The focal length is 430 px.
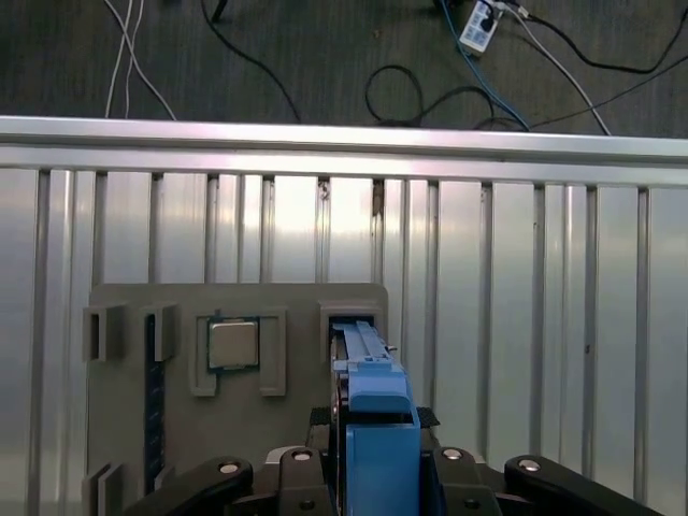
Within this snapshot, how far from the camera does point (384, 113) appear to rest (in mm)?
1157

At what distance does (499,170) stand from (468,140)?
1.26 inches

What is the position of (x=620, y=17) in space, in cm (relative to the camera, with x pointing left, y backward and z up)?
(-79.0, -119.3, 69.3)

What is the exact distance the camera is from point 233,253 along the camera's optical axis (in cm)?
30.8

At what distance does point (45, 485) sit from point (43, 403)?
0.188 feet

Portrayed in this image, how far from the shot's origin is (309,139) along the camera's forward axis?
1.013ft

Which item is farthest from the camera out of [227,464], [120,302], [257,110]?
[257,110]

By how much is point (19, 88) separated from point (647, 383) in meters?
1.469

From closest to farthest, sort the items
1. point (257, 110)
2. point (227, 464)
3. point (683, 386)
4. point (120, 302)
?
point (227, 464) < point (120, 302) < point (683, 386) < point (257, 110)

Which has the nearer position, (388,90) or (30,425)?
(30,425)

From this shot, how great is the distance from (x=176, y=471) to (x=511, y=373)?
247mm

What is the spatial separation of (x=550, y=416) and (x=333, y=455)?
24.4cm

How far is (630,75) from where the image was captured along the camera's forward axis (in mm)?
1192

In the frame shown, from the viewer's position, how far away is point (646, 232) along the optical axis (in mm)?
320

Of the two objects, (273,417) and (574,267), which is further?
(574,267)

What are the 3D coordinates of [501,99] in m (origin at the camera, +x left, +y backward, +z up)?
(-0.442, -1.172, 0.452)

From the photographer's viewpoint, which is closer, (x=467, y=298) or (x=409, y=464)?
(x=409, y=464)

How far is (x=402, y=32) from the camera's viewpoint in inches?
45.57

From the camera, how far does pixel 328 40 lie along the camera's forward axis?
115.0cm

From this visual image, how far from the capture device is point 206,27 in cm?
114.1

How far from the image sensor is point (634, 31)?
1.195 meters

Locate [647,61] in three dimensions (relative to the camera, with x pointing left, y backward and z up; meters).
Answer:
(-0.868, -1.196, 0.570)

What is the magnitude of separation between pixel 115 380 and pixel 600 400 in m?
0.350
